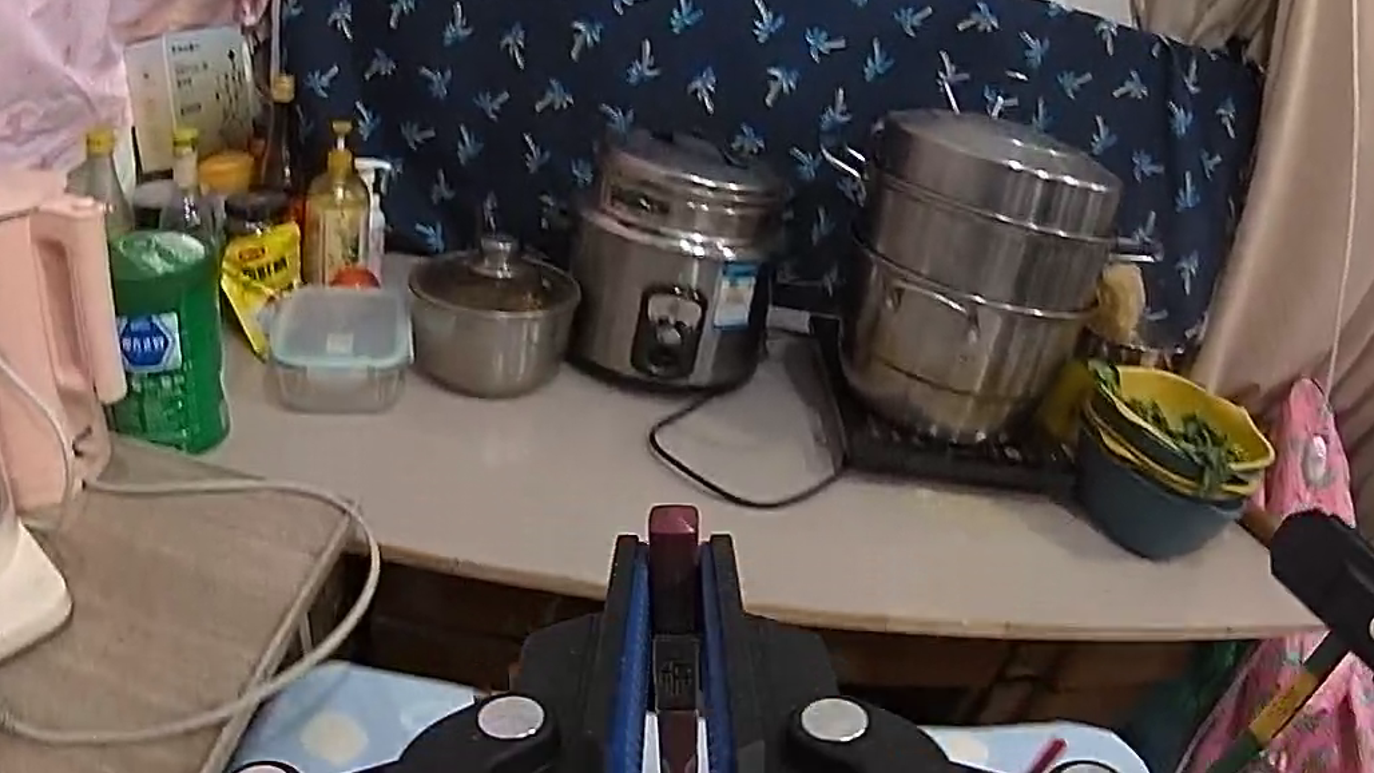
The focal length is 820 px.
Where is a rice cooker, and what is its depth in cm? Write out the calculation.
Position in the image: (674, 226)
Edge pixels: (575, 243), (772, 279)
Size in pixels = √((772 − 575)² + (279 − 243)²) = 200 px
Real size ≈ 22.3 cm
Distance from the camera = focal length × real size / size in pixels = 820 × 22.3 / 200 = 91.4 cm
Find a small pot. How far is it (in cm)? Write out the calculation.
Position in the image: (488, 312)
Edge pixels: (412, 323), (574, 310)
Size in pixels = √((574 − 412)² + (323 − 310)²) = 163 px
Real size ≈ 17.7 cm
Distance from the camera = focal length × real size / size in pixels = 820 × 17.7 / 163 = 89.0 cm
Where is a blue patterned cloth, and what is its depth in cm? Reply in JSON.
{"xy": [488, 46], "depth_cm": 105.4}
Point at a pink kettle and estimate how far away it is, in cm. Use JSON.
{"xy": [28, 245], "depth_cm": 45.2}
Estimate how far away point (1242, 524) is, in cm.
86.5
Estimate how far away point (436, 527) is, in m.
0.659
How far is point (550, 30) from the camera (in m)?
1.039
